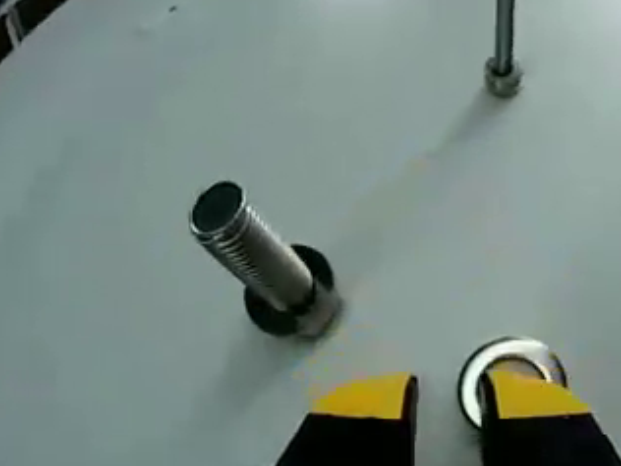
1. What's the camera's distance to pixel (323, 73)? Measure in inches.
9.2 in
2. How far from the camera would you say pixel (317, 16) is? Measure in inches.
10.8 in
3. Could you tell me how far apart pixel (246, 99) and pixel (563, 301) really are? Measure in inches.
8.0 in
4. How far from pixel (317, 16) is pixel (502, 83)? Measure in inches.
6.2 in
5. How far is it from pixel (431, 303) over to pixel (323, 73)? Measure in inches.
6.0 in
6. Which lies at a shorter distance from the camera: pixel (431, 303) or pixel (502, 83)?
pixel (431, 303)
